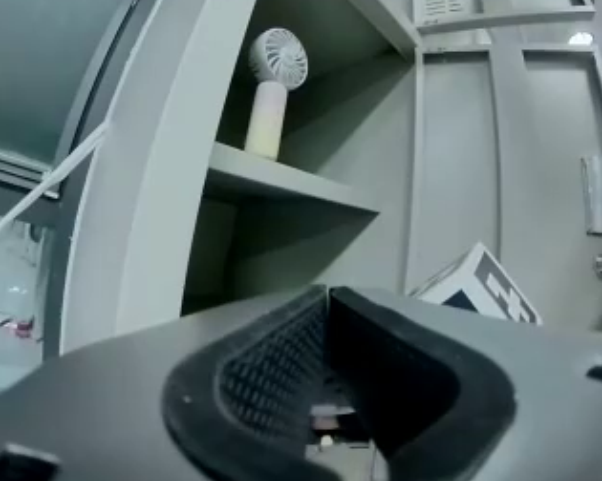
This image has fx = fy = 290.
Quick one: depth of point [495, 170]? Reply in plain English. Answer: The z-distance from the camera to point [495, 170] is 0.276 m.
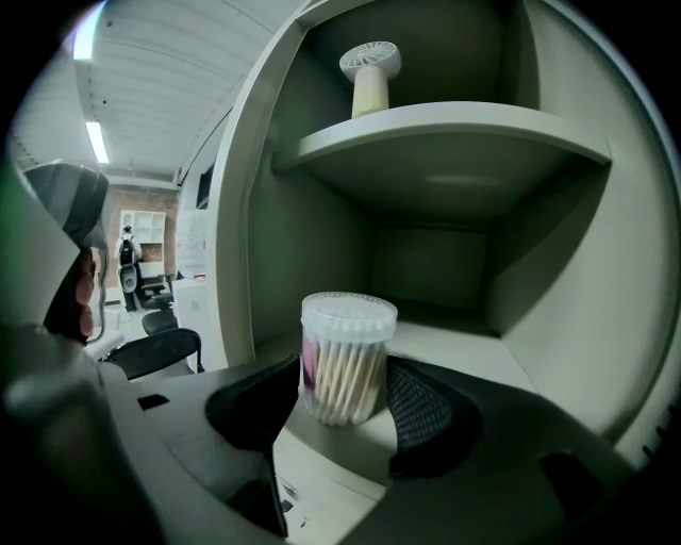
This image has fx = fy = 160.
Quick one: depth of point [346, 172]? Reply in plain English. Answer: The z-distance from the camera to point [346, 172] is 0.178 m.
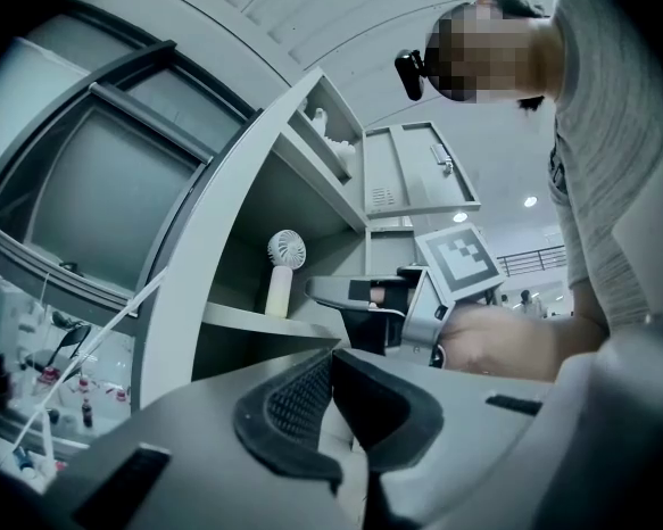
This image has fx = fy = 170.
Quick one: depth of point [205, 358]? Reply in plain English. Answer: The z-distance from the camera to point [205, 358] is 0.384 m.
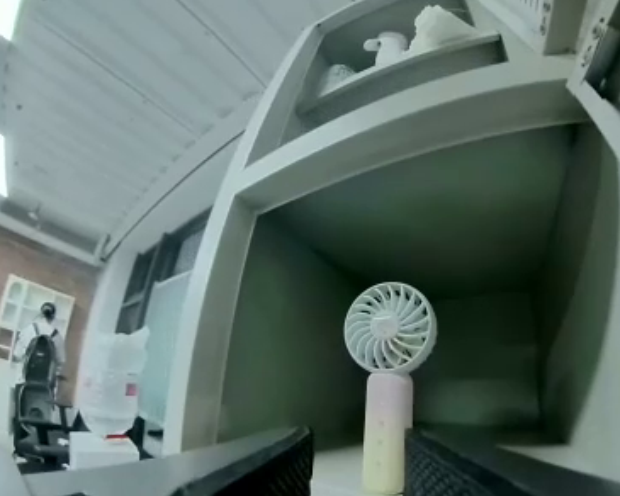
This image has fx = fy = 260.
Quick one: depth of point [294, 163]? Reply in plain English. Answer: The z-distance from the camera to point [294, 163] is 0.187 m.
